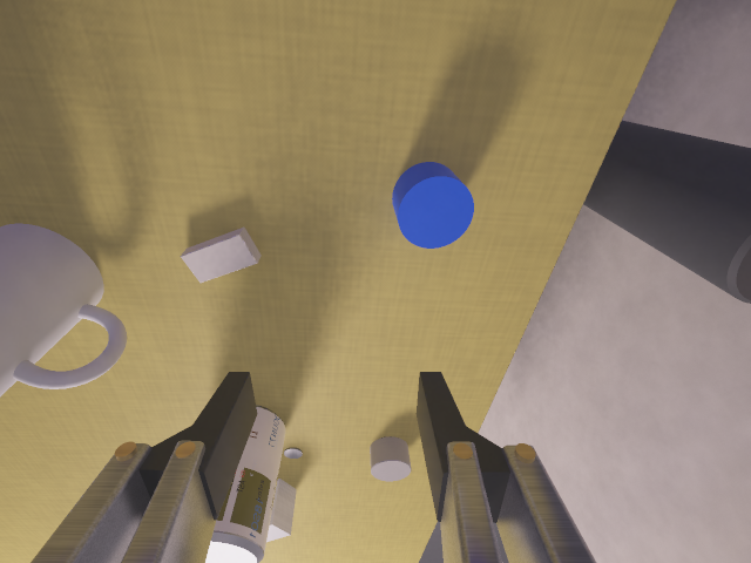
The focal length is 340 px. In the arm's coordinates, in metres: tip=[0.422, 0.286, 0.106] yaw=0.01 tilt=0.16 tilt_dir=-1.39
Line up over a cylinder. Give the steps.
Cylinder: pixel (432, 205)
Spot straight below the gripper: (342, 238)
Gap right in the image ~ 0.050 m
Gap up in the image ~ 0.031 m
Image right, in the arm's axes = (cos(yaw), sin(yaw)) = (cos(0.01), sin(0.01)) = (1.000, 0.010)
Image up, in the arm's axes = (-sin(yaw), cos(yaw)) = (-0.010, 1.000)
Move = gap right * image right + gap up * image up = 0.050 * (1.000, 0.010) + 0.031 * (-0.010, 1.000) = (0.050, 0.032) m
Goal = tip + move = (0.422, 0.286) + (0.050, 0.032) = (0.472, 0.318) m
Distance to move = sqrt(0.050**2 + 0.032**2) = 0.059 m
Lined up before the move (within 0.02 m)? 0.059 >= 0.02, so no
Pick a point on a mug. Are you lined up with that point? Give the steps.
Mug: pixel (12, 316)
Spot straight below the gripper: (342, 238)
Gap right in the image ~ -0.172 m
Gap up in the image ~ -0.010 m
Image right, in the arm's axes = (cos(yaw), sin(yaw)) = (cos(0.01), sin(0.01)) = (1.000, 0.010)
Image up, in the arm's axes = (-sin(yaw), cos(yaw)) = (-0.010, 1.000)
Move = gap right * image right + gap up * image up = -0.172 * (1.000, 0.010) + (-0.010) * (-0.010, 1.000) = (-0.172, -0.012) m
Goal = tip + move = (0.422, 0.286) + (-0.172, -0.012) = (0.250, 0.274) m
Distance to move = sqrt((-0.172)**2 + (-0.012)**2) = 0.172 m
Lined up (within 0.02 m)? 0.172 >= 0.02, so no
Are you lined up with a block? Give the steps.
Block: pixel (221, 255)
Spot straight below the gripper: (342, 238)
Gap right in the image ~ -0.077 m
Gap up in the image ~ -0.004 m
Image right, in the arm's axes = (cos(yaw), sin(yaw)) = (cos(0.01), sin(0.01)) = (1.000, 0.010)
Image up, in the arm's axes = (-sin(yaw), cos(yaw)) = (-0.010, 1.000)
Move = gap right * image right + gap up * image up = -0.077 * (1.000, 0.010) + (-0.004) * (-0.010, 1.000) = (-0.077, -0.005) m
Goal = tip + move = (0.422, 0.286) + (-0.077, -0.005) = (0.345, 0.281) m
Distance to move = sqrt((-0.077)**2 + (-0.005)**2) = 0.077 m
Lined up (within 0.02 m)? 0.077 >= 0.02, so no
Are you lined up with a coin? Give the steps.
Coin: pixel (292, 453)
Spot straight below the gripper: (342, 238)
Gap right in the image ~ -0.064 m
Gap up in the image ~ -0.251 m
Image right, in the arm's axes = (cos(yaw), sin(yaw)) = (cos(0.01), sin(0.01)) = (1.000, 0.010)
Image up, in the arm's axes = (-sin(yaw), cos(yaw)) = (-0.010, 1.000)
Move = gap right * image right + gap up * image up = -0.064 * (1.000, 0.010) + (-0.251) * (-0.010, 1.000) = (-0.061, -0.252) m
Goal = tip + move = (0.422, 0.286) + (-0.061, -0.252) = (0.361, 0.034) m
Distance to move = sqrt((-0.061)**2 + (-0.252)**2) = 0.259 m
Lined up (within 0.02 m)? 0.259 >= 0.02, so no
